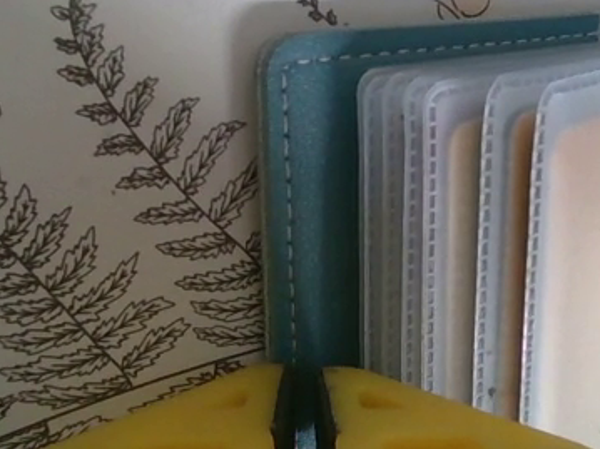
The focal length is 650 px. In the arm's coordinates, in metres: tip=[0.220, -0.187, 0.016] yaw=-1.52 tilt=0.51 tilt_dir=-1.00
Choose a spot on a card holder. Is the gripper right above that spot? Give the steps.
Card holder: pixel (316, 189)
Going straight down, the gripper lands at: (309, 394)
Gap right in the picture: about 0.001 m
Gap up in the picture: about 0.030 m
Picture right, in the arm's axes = (cos(yaw), sin(yaw)) = (cos(-1.52), sin(-1.52)) = (0.051, -0.999)
Picture up, in the arm's axes = (-sin(yaw), cos(yaw)) = (0.999, 0.051)
Move = gap right * picture right + gap up * picture up = 0.001 * (0.051, -0.999) + 0.030 * (0.999, 0.051) = (0.030, 0.001) m
Target = tip + move = (0.220, -0.187) + (0.030, 0.001) = (0.250, -0.186) m
Length of the move = sqrt(0.030^2 + 0.001^2) = 0.030 m
Lined up (within 0.02 m)? 0.030 >= 0.02, so no
